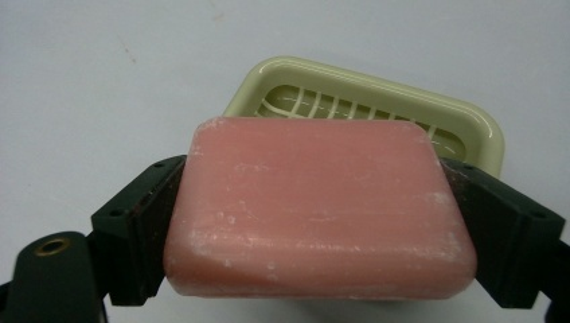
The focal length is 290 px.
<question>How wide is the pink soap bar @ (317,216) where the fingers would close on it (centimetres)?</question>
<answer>~5.0 centimetres</answer>
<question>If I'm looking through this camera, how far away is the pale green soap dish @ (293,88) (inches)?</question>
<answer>~6.3 inches</answer>
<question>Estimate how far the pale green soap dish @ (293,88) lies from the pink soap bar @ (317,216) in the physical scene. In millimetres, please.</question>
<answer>~104 millimetres</answer>
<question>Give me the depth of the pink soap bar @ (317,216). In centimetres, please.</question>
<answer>~7.2 centimetres</answer>
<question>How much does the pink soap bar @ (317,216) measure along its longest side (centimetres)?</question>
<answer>~7.3 centimetres</answer>
